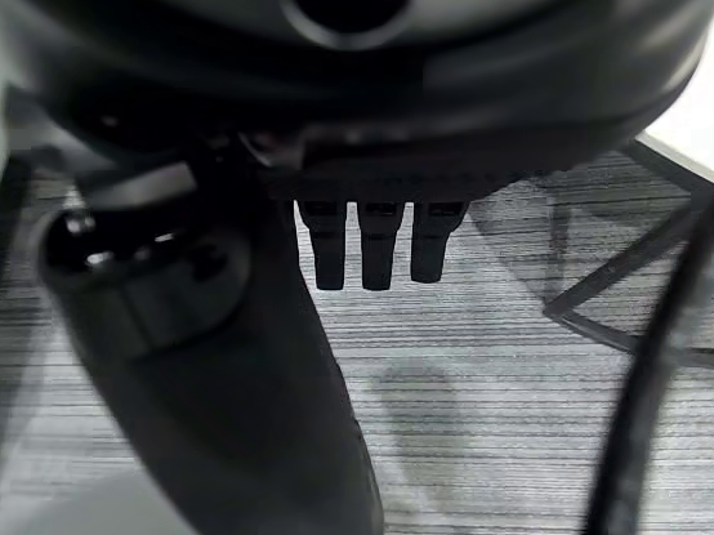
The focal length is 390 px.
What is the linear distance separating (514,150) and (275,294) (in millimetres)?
44

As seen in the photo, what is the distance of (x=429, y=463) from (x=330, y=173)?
0.57 m

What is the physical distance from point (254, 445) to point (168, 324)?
0.03 meters

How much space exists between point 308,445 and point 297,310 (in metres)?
0.03

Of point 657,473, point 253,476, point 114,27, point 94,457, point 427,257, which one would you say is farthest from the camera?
point 94,457

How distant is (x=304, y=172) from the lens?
0.06 m

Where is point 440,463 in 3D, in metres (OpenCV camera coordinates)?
(0.118, 0.278, 0.544)

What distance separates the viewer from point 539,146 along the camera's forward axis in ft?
0.21

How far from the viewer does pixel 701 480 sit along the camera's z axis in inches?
19.69

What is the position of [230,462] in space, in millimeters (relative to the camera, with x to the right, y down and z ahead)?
(-20, 31, 60)

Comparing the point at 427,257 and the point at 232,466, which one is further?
the point at 427,257

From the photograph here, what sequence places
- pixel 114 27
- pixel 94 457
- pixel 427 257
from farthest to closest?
pixel 94 457
pixel 427 257
pixel 114 27

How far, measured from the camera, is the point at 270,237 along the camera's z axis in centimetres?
5.6

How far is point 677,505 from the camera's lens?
495 millimetres

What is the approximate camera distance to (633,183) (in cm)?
62.7

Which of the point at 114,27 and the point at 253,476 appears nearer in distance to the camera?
the point at 114,27

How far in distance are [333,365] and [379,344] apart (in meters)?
0.54

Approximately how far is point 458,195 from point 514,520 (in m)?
0.59

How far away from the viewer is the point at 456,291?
0.61m

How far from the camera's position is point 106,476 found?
0.58m

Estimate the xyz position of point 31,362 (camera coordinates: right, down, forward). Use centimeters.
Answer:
(-57.3, 16.8, 65.4)

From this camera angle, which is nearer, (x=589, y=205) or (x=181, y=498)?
(x=181, y=498)

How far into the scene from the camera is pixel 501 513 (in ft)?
1.70
